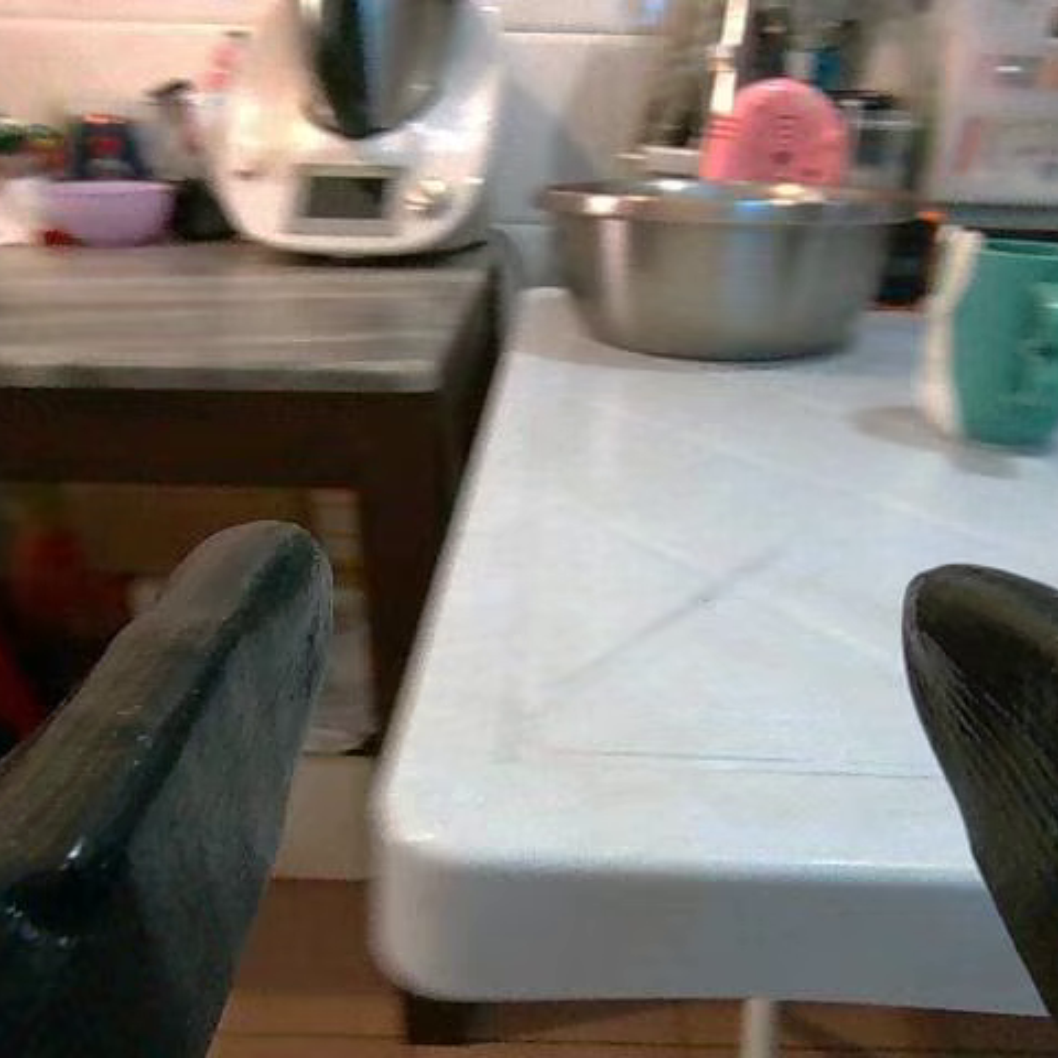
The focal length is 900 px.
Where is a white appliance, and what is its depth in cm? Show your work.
Position in the image: (360, 120)
Opposite edges: (214, 127), (494, 127)
Span in the image = 494 − 214 = 280 px
Real span ≈ 30.0 cm
Distance from the camera = focal length × real span ÷ span in the image = 900 × 30.0 ÷ 280 = 96.4 cm
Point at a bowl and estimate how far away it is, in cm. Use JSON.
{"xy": [100, 210], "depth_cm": 99.2}
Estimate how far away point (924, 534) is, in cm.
34.9
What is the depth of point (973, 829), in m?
0.088
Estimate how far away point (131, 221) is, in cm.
101.4
